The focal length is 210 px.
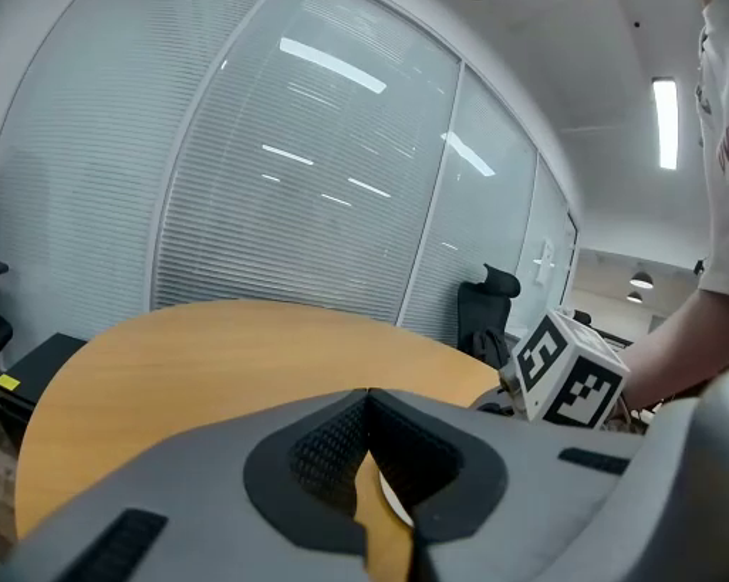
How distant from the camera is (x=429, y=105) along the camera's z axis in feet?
2.81

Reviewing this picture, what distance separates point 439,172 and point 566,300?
2883 millimetres

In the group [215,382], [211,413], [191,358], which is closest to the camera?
[211,413]

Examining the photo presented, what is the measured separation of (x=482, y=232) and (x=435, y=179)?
1.642 feet

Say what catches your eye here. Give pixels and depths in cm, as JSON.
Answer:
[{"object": "tabletop", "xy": [185, 352], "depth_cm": 31.2}]

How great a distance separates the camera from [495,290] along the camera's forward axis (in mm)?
1166

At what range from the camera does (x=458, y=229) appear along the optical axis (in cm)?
112.2

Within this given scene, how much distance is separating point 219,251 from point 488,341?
134.3 cm

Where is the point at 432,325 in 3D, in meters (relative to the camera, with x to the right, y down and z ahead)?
(0.398, 0.205, 1.212)

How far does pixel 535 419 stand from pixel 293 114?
1.00m

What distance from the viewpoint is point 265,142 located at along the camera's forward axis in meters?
0.64

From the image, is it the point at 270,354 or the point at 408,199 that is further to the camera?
the point at 408,199

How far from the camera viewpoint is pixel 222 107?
0.53 meters

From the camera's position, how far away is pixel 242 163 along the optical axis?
24.63 inches

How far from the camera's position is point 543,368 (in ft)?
0.43

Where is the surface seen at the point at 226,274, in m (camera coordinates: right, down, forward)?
(-0.501, -0.058, 0.702)

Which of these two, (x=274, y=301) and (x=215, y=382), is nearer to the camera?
(x=215, y=382)

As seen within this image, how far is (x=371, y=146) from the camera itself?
2.631 feet
